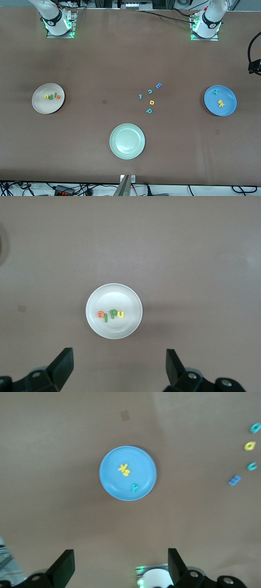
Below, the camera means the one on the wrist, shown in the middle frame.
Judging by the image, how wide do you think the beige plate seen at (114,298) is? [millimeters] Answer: 199 millimeters.
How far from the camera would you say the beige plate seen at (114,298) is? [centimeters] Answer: 56.9 centimeters.
